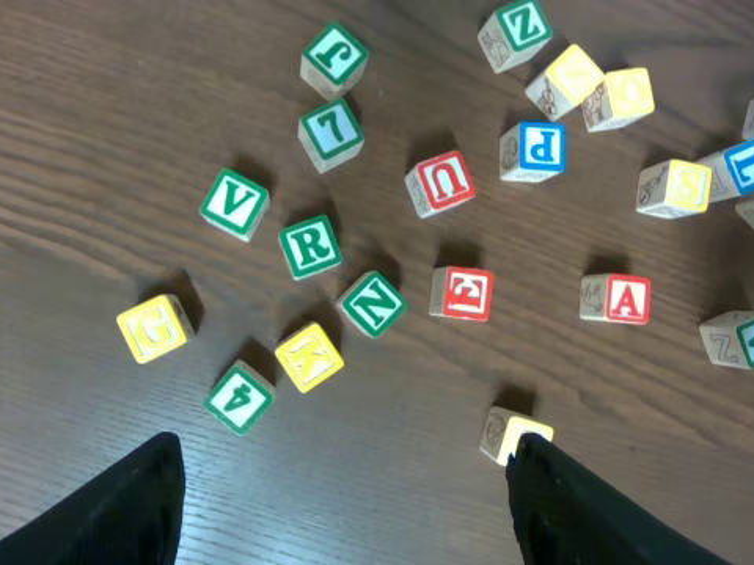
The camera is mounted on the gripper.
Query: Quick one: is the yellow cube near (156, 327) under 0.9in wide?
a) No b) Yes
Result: a
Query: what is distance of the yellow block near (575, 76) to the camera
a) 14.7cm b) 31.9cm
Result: b
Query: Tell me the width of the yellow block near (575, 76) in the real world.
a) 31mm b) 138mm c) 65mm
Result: a
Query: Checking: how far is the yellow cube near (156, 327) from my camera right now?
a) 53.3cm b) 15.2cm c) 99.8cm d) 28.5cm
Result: d
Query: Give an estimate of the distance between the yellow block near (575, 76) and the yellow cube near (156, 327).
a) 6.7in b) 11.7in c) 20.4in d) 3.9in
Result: b
